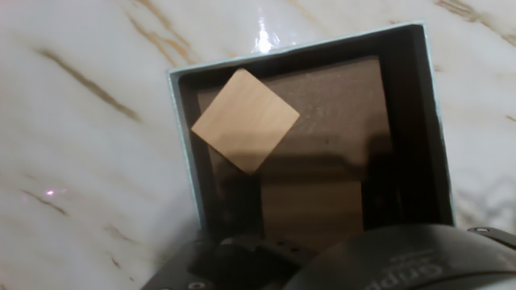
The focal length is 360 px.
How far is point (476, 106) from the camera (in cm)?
28.0
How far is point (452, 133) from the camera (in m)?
0.281
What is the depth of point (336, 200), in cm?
21.9
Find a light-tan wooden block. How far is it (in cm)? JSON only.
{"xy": [246, 121], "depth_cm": 22.3}
